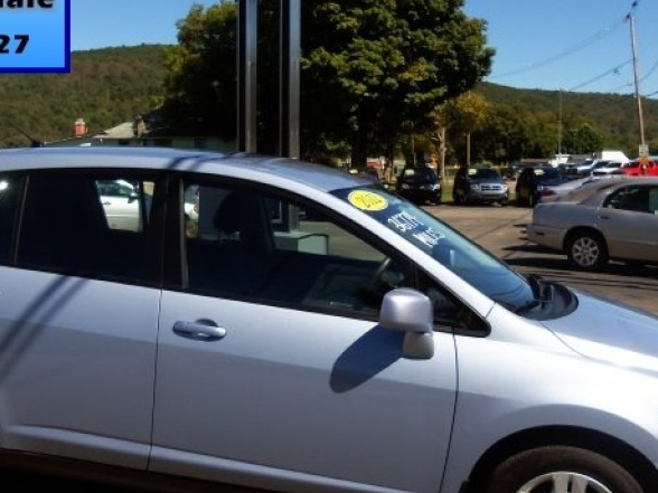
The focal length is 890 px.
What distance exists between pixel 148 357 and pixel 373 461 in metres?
1.06

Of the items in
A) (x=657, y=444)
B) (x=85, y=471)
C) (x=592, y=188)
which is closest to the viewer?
(x=657, y=444)

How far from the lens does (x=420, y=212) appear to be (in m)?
4.59

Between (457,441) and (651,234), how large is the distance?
1111cm

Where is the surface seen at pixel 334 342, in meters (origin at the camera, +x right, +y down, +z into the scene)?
(0.02, 0.39, 3.64)

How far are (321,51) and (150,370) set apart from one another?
30694 mm

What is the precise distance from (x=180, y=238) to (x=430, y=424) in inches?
53.8

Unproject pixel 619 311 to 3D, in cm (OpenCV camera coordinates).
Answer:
(138, 31, 432)

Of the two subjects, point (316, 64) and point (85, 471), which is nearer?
point (85, 471)

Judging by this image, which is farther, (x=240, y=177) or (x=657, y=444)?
(x=240, y=177)

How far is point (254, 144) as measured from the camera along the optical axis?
14032 millimetres

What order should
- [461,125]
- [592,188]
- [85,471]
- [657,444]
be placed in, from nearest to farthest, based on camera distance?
[657,444], [85,471], [592,188], [461,125]

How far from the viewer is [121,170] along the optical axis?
4.16 m

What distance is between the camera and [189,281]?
3.90m

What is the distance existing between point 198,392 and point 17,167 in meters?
1.51

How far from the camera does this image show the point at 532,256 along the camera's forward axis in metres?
16.2

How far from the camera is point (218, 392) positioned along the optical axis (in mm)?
3743

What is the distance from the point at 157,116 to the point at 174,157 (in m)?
39.7

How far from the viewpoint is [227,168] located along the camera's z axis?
4093 mm

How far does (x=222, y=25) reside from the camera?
3947 cm

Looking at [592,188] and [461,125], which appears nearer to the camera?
[592,188]

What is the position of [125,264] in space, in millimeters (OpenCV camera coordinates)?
(-926, 81, 4014)

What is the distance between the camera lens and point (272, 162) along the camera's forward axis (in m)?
4.38
